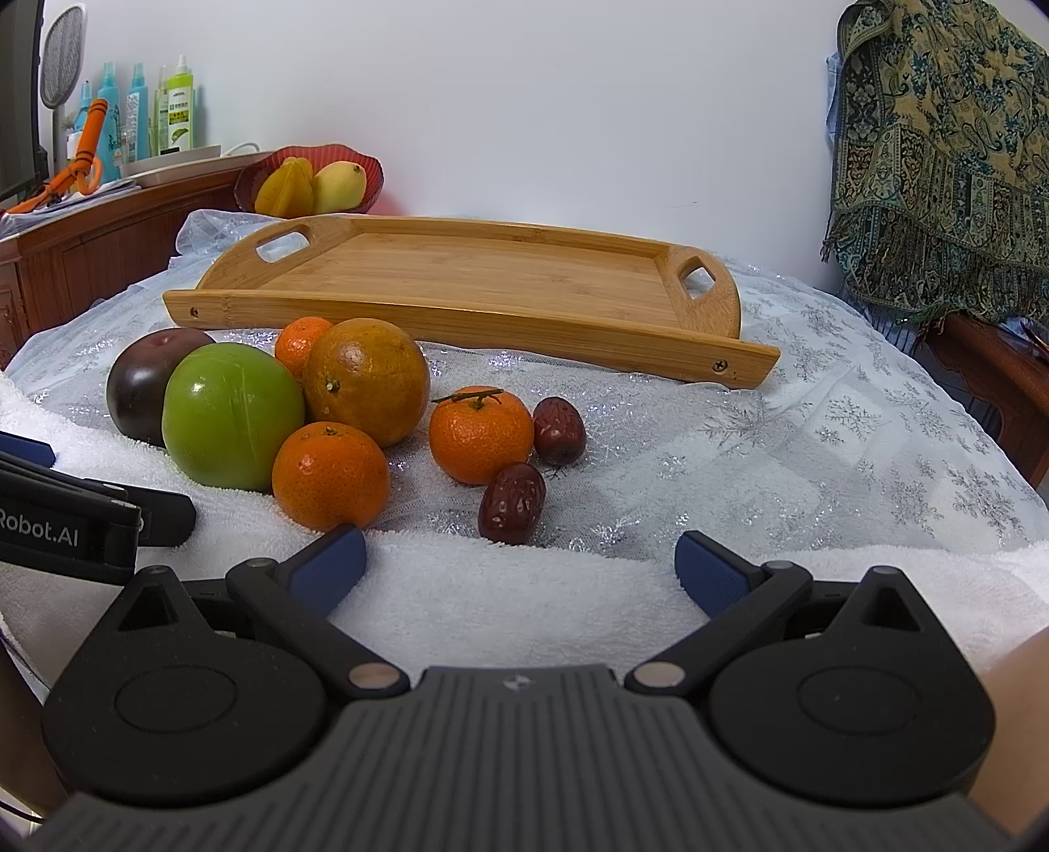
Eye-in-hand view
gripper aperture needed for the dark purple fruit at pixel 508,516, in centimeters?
2.0cm.
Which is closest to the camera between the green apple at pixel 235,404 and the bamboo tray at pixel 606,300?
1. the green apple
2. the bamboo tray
1
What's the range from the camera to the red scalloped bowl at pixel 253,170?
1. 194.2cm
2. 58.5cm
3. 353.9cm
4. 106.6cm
2
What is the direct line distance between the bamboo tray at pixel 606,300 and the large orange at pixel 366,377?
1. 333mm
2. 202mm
2
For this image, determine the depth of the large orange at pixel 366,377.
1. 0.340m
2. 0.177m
2
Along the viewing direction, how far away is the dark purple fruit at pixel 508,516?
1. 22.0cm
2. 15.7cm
2
